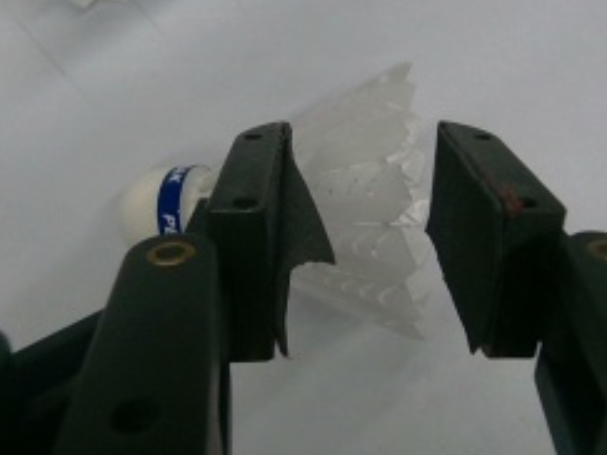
Query: What depth would a depth sensor at the camera report for pixel 473,168?
(A) 9 cm
(B) 4 cm
Result: (A) 9 cm
Query: I want to know how far pixel 213,108 is from the camera.
(A) 44 cm
(B) 72 cm
(C) 26 cm
(D) 16 cm
Result: (D) 16 cm
Query: Give the depth of pixel 548,3 relative to the camera.
(A) 16 cm
(B) 28 cm
(C) 9 cm
Result: (A) 16 cm
